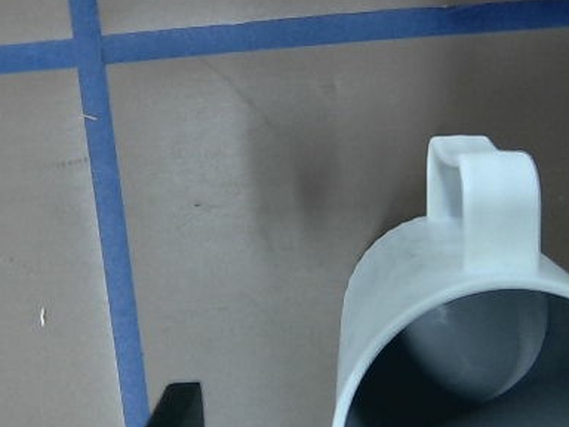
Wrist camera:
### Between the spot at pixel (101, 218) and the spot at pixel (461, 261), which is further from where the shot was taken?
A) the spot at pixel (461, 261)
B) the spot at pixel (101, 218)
B

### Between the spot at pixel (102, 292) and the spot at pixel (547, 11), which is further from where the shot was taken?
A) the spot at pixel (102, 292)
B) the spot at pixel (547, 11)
A

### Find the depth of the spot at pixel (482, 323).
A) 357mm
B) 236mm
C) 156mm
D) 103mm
B

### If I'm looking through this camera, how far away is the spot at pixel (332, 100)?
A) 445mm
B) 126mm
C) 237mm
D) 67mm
C

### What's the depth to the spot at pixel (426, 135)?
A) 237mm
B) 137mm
A

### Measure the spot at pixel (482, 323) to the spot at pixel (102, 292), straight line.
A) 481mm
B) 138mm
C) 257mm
B

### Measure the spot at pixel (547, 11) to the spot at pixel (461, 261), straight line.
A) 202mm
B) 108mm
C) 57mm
B

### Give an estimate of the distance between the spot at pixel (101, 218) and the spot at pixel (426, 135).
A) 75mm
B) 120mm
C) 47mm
B

